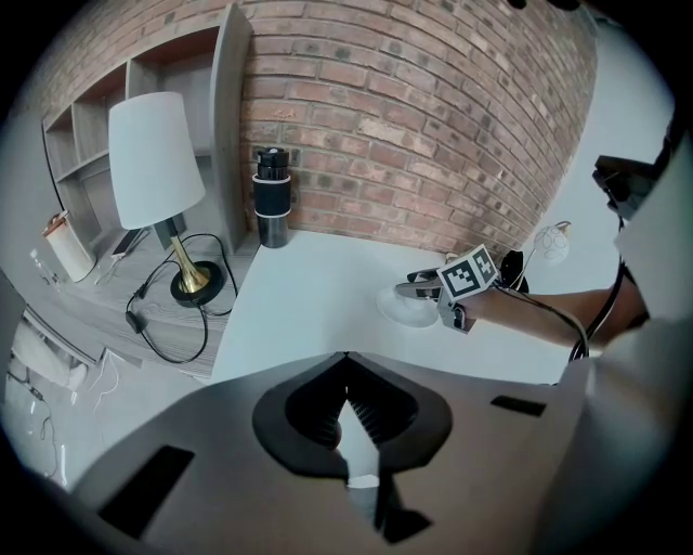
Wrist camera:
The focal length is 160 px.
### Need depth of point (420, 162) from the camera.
40.3 centimetres

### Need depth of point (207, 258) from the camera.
37.5 centimetres

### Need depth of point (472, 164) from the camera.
39.7 centimetres

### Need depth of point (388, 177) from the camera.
43.5 centimetres

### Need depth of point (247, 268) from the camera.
39.2 centimetres

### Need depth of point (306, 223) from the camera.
52.2 centimetres

